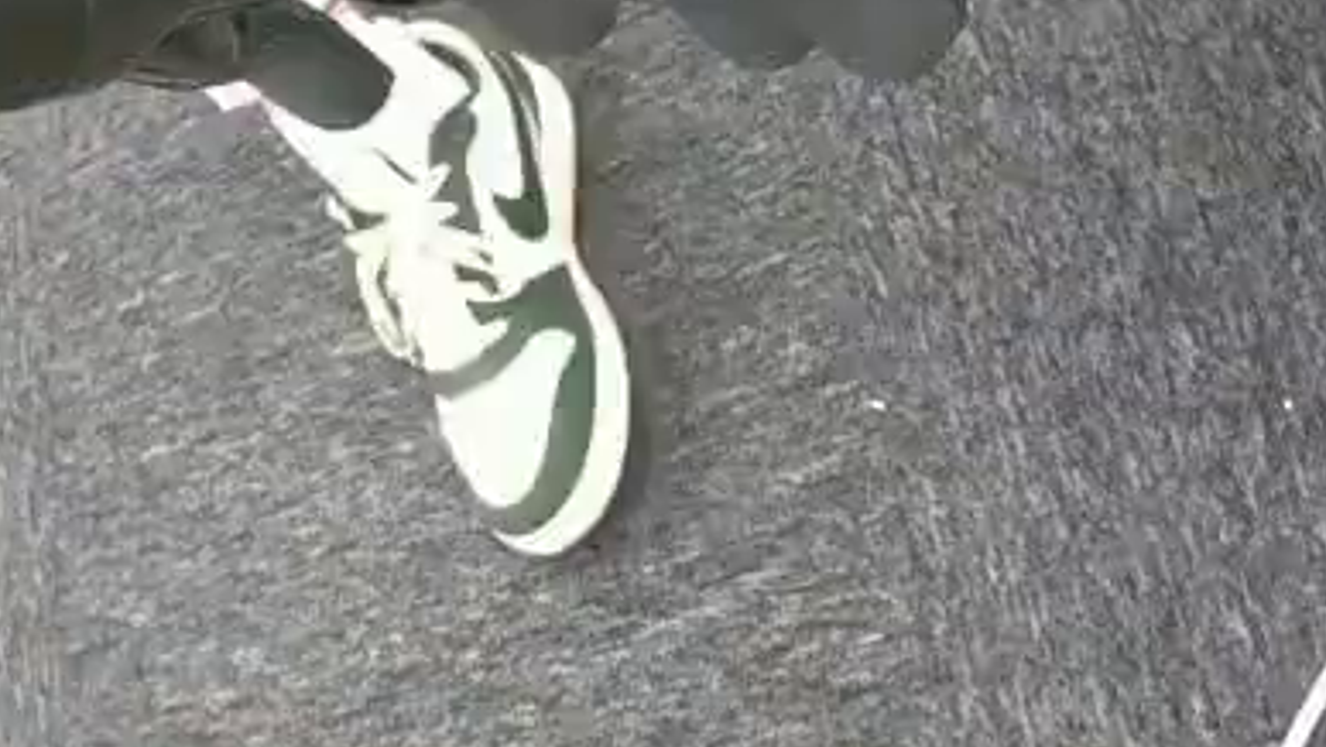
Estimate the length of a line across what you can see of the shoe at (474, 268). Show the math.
Physical span ≈ 9.9 cm
Edge pixels: (370, 320), (573, 220)
Span in the image = √((573 − 370)² + (320 − 220)²) = 226 px
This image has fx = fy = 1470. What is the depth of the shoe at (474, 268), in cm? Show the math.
Distance from the camera = focal length × physical span ÷ span in the image = 1470 × 9.9 ÷ 226 = 64.4 cm
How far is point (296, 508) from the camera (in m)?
0.719
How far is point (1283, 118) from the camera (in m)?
0.535
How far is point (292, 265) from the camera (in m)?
0.749
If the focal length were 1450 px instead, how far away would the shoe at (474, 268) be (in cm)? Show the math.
Distance from the camera = focal length × physical span ÷ span in the image = 1450 × 9.9 ÷ 226 = 63.5 cm
